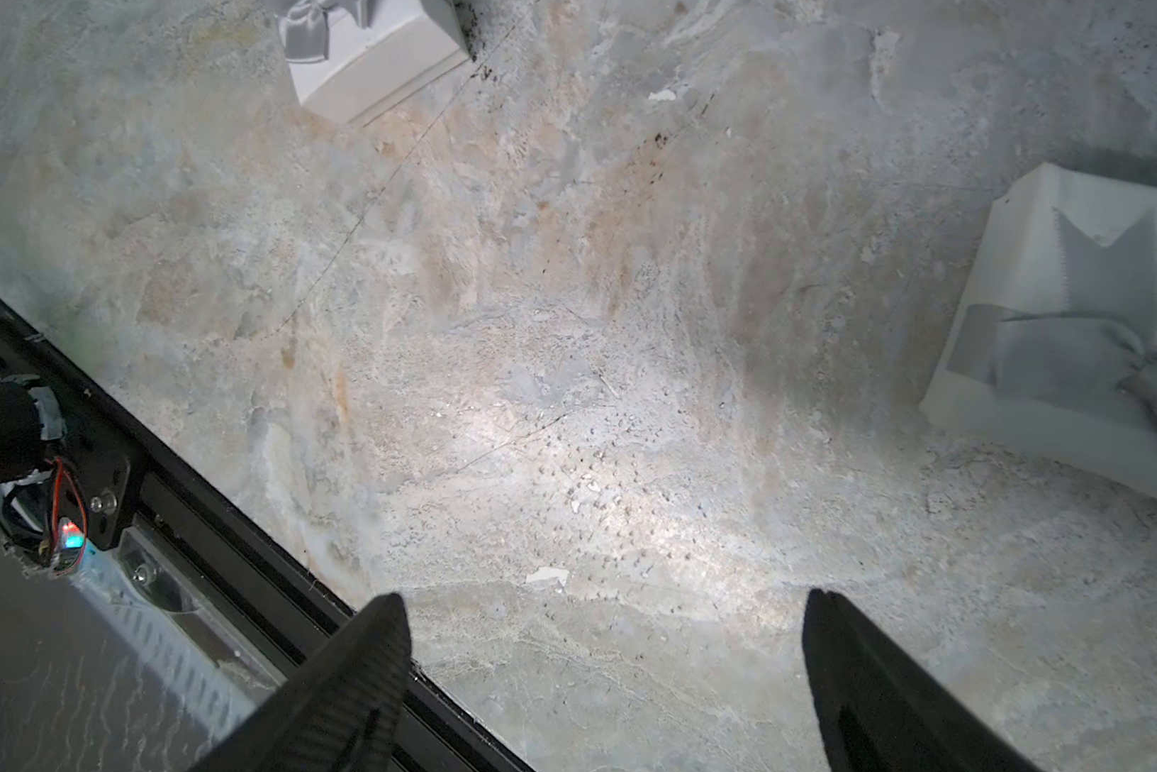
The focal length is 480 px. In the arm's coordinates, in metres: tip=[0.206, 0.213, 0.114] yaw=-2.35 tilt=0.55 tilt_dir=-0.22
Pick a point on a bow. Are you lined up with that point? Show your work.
Bow: at (1082, 343)
Spot straight below the gripper: (681, 479)
Offset right in the picture ≈ 0.111 m
Offset up in the picture ≈ 0.053 m
Picture right, in the arm's axes = (cos(yaw), sin(yaw)) = (cos(-2.35), sin(-2.35)) = (-0.703, -0.711)
Picture up, in the arm's axes = (-sin(yaw), cos(yaw)) = (0.711, -0.703)
Move = offset right · picture right + offset up · picture up = 0.111 · (-0.703, -0.711) + 0.053 · (0.711, -0.703) = (-0.040, -0.116) m
New position = tip + move = (0.206, 0.213) + (-0.040, -0.116) = (0.166, 0.097) m
Length of the move = √((-0.040)² + (-0.116)²) = 0.123 m
Lined up (within 0.02 m)? 0.123 ≥ 0.02, so no
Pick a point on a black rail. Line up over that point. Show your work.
Black rail: at (236, 519)
Spot straight below the gripper: (681, 479)
Offset right in the picture ≈ -0.260 m
Offset up in the picture ≈ -0.045 m
Picture right, in the arm's axes = (cos(yaw), sin(yaw)) = (cos(-2.35), sin(-2.35)) = (-0.703, -0.711)
Picture up, in the arm's axes = (-sin(yaw), cos(yaw)) = (0.711, -0.703)
Move = offset right · picture right + offset up · picture up = -0.260 · (-0.703, -0.711) + (-0.045) · (0.711, -0.703) = (0.151, 0.216) m
New position = tip + move = (0.206, 0.213) + (0.151, 0.216) = (0.357, 0.429) m
Length of the move = √(0.151² + 0.216²) = 0.264 m
Lined up to begin with (within 0.02 m)? 0.264 ≥ 0.02, so no
